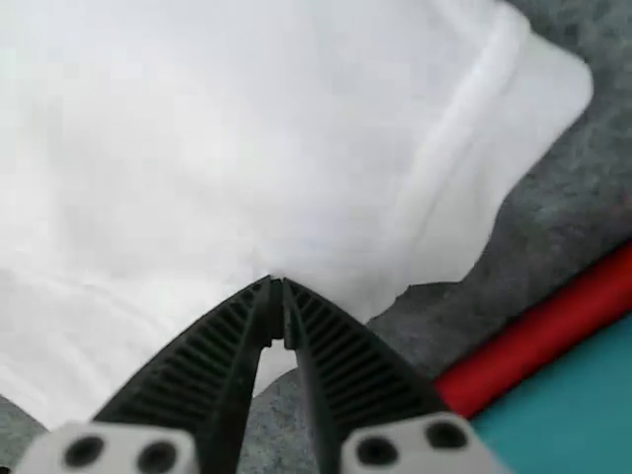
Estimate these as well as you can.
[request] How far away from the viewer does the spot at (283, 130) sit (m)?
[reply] about 0.115 metres
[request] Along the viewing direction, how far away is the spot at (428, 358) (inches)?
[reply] about 6.0 inches
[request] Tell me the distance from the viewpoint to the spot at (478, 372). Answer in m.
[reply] about 0.138 metres
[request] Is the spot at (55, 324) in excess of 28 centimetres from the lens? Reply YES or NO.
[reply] NO
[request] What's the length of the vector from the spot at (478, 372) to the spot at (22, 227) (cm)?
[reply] about 14.8 centimetres
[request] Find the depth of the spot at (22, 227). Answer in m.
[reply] about 0.141 metres
